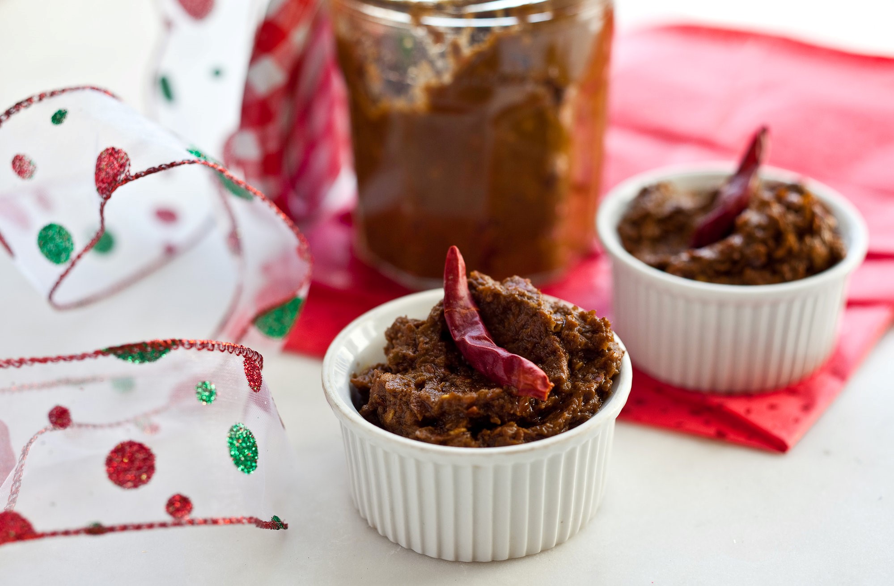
Q: Determine whether the white ramekin located at (465, 477) is narrower than 30 millimeters. (yes/no)
A: No
